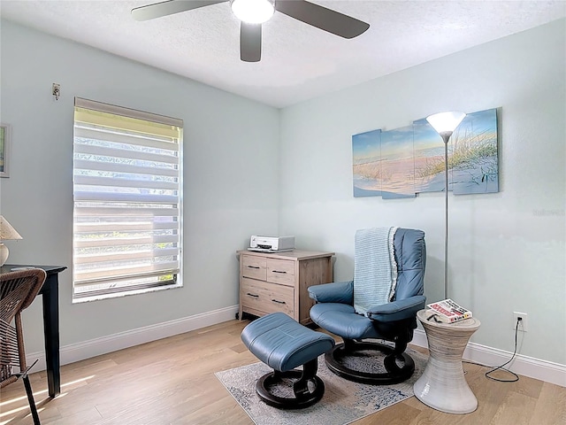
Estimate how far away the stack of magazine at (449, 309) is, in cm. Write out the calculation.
Edges: (426, 305), (472, 316)
Physical size: about 28.5 cm
Size in the image = sqrt((472 - 426)^2 + (316 - 305)^2) = 47 px
Focal length: about 350 px
Depth = focal length * physical size / size in the image = 350 * 28.5 / 47 = 212.2 cm
